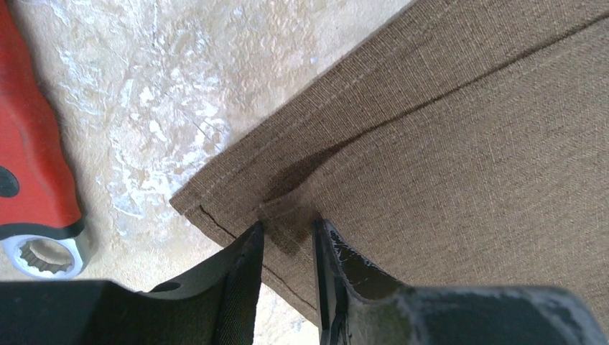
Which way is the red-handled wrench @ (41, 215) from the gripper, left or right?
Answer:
left
